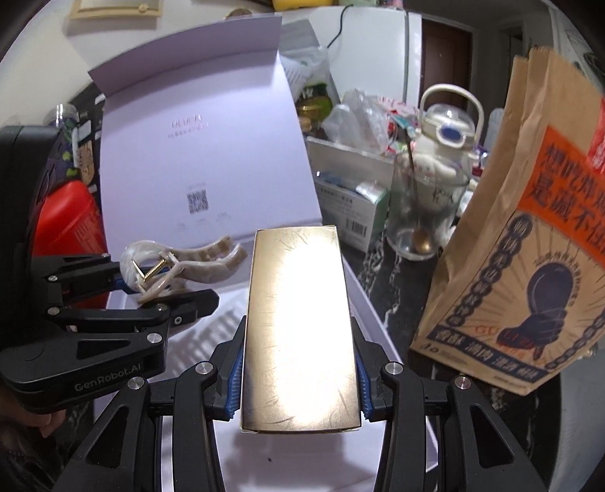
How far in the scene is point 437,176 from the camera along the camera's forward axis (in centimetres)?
25.7

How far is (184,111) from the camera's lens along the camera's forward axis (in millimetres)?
199

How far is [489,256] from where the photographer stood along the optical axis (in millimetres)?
103

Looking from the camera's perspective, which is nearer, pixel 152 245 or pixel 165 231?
pixel 152 245

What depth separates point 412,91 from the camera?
2.072 ft

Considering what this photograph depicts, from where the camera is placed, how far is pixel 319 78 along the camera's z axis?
0.369 metres

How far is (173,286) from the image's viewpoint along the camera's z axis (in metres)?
0.127

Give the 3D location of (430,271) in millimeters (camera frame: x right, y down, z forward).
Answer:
(152, 28, 253)

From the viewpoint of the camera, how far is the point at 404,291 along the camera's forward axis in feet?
0.774

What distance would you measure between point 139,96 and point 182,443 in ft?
1.025

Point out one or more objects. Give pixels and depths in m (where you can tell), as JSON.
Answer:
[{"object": "flat gold box", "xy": [300, 336], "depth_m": 0.089}, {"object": "glass", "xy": [420, 212]}, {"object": "cream kettle-shaped bottle", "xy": [448, 138], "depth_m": 0.241}, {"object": "brown paper bag", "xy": [537, 243]}, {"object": "small white carton", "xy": [359, 215], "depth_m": 0.256}]

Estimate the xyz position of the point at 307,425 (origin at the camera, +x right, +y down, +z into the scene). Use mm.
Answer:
(2, 63, 66)

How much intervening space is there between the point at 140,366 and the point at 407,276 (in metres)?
0.259

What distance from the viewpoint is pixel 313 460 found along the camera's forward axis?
0.120m

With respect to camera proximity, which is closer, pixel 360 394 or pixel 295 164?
pixel 360 394

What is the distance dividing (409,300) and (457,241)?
85mm

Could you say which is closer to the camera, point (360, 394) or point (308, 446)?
point (360, 394)

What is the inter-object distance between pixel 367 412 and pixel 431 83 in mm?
3840
